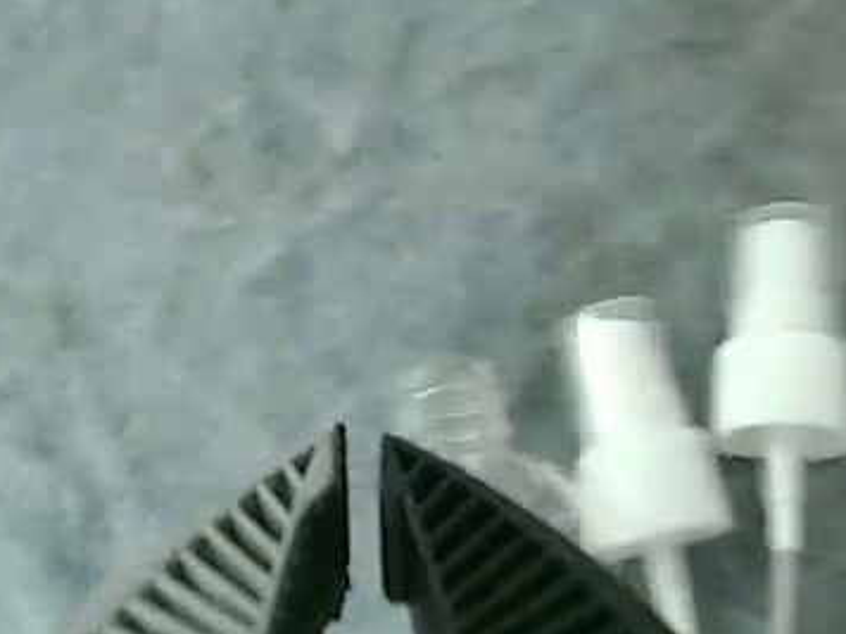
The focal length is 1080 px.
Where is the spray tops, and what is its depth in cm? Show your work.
Position in the image: (638, 438)
Edge pixels: (576, 493), (713, 452)
Size in pixels = sqrt((713 - 576)^2 + (493 - 452)^2) = 143 px
Actual size: about 2.2 cm
Distance = focal length * actual size / size in pixels = 1080 * 2.2 / 143 = 16.6 cm
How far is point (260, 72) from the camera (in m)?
0.189
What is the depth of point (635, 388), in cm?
16.7
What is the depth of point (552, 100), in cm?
18.8
